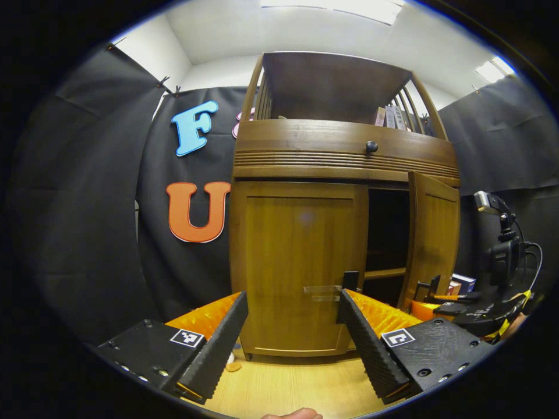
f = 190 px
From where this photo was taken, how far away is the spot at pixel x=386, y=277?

32.0 centimeters

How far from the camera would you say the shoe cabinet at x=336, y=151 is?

32.6 centimeters

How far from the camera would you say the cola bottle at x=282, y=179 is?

not visible

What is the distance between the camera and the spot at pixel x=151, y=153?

66.5 centimeters

